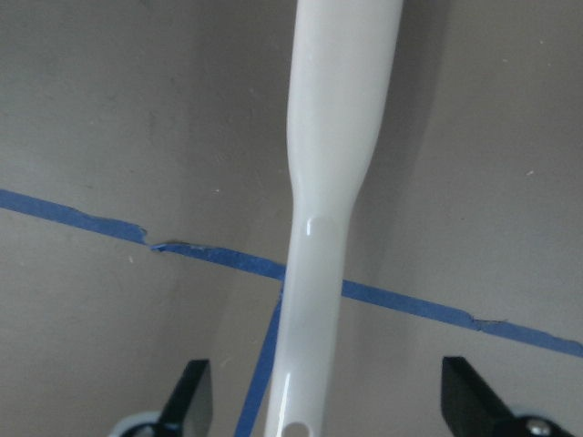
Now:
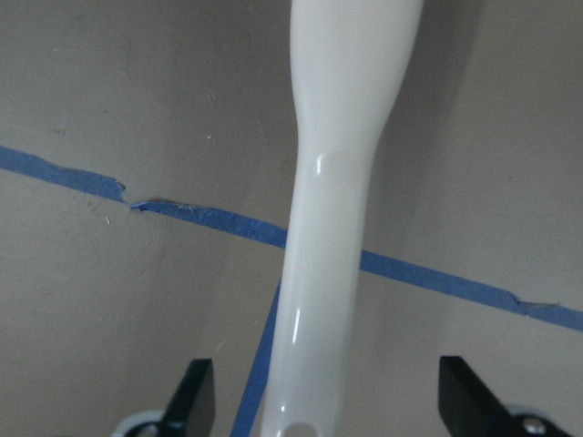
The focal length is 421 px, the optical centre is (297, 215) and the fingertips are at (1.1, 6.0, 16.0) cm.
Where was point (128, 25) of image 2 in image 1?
[153, 104]
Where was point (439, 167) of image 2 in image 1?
[405, 212]
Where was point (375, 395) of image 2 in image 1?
[357, 402]
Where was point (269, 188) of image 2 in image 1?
[266, 231]
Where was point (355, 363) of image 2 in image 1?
[340, 375]
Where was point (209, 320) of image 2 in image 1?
[216, 341]
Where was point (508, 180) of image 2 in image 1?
[461, 221]
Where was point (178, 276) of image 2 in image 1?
[190, 305]
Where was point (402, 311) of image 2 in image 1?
[378, 330]
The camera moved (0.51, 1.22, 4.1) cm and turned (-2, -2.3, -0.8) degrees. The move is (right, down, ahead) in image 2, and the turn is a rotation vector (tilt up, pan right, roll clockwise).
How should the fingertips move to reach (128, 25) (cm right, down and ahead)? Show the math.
Match in image 1: (153, 104)
Lens distortion: small
Corrected for the turn = (153, 104) rotated by (2, 2.3, 0.8) degrees = (172, 88)
Parallax in y = 88 - 25 = 63 px
Pixels from centre = 88 - 215 = -127 px
Depth = (focal length × move down - pixels from centre × move ahead) / parallax = (421 × 1.22 - (-127) × 4.1) / 63 = (513.62 - (-520.7)) / 63 = 1034.32 / 63 = 16.4 cm
Right of the camera = (x - centre x) × depth / focal length = (128 - 297) × 16.4 / 421 = -6.6 cm
Down from the camera = (y - centre y) × depth / focal length = (25 - 215) × 16.4 / 421 = -7.4 cm
Offset = (right, down, depth) - fingertips = (-6.6, -7.4, 16.4) - (1.1, 6.0, 16.0) = (-7.7, -13.4, 0.4) cm
If I closed now, would that point be between the fingertips? no
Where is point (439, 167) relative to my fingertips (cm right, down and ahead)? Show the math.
Match in image 1: (405, 212)
Lens distortion: small
Corrected for the turn = (405, 212) rotated by (2, 2.3, 0.8) degrees = (423, 199)
Parallax in y = 199 - 167 = 32 px
Pixels from centre = 199 - 215 = -16 px
Depth = (focal length × move down - pixels from centre × move ahead) / parallax = (421 × 1.22 - (-16) × 4.1) / 32 = (513.62 - (-65.6)) / 32 = 579.22 / 32 = 18.1 cm
Right of the camera = (x - centre x) × depth / focal length = (439 - 297) × 18.1 / 421 = 6.1 cm
Down from the camera = (y - centre y) × depth / focal length = (167 - 215) × 18.1 / 421 = -2.1 cm
Offset = (right, down, depth) - fingertips = (6.1, -2.1, 18.1) - (1.1, 6.0, 16.0) = (5.0, -8.1, 2.1) cm
If I closed now, would that point be between the fingertips? no
